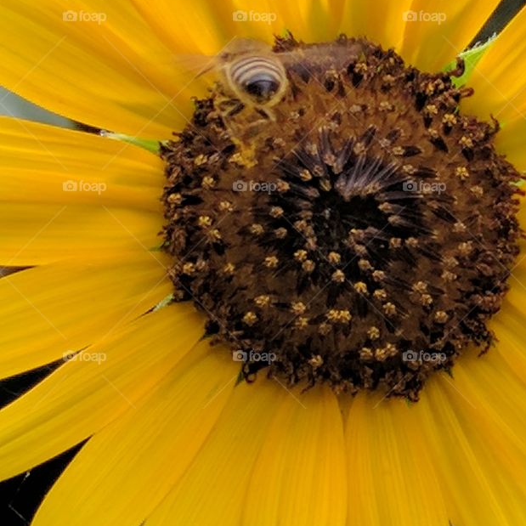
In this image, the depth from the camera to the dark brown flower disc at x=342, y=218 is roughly 7.5 in.
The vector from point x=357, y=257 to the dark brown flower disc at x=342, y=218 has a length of 0.2 in.
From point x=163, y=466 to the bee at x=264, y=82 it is 1.6 in.
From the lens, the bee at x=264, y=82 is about 7.1 in away.
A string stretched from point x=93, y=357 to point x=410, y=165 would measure 1.6 in.
